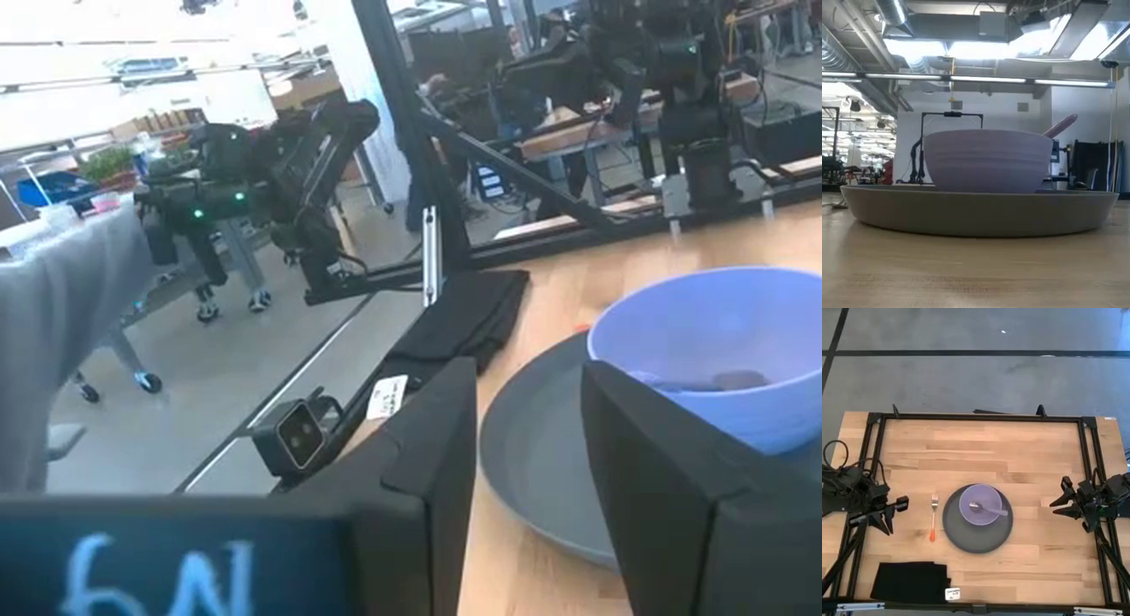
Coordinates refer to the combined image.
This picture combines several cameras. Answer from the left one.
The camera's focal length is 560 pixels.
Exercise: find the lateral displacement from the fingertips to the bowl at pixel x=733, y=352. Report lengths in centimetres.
right: 16.4 cm

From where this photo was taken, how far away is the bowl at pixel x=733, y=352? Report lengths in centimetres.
around 38.2 cm

